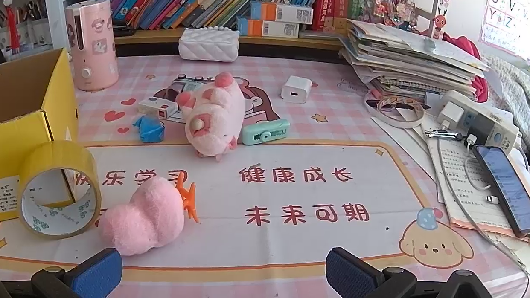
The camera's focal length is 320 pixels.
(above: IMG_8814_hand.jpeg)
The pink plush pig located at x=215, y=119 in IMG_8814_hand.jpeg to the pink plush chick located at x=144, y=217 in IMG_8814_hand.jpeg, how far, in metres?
Approx. 0.148 m
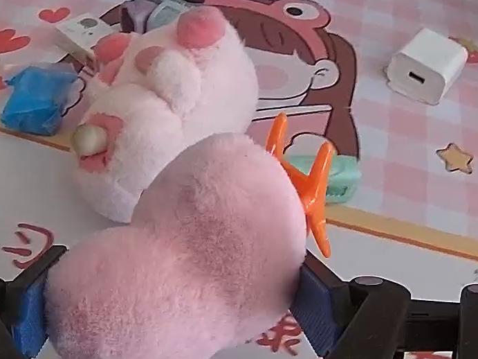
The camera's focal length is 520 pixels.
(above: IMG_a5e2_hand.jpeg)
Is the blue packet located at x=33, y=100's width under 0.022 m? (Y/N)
N
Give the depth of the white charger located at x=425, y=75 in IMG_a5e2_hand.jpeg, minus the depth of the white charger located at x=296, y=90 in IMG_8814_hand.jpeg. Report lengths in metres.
-0.187 m
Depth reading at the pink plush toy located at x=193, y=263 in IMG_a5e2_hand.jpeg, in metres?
Approx. 0.110 m
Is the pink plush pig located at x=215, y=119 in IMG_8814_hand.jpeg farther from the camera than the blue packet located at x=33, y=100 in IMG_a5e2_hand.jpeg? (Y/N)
Y
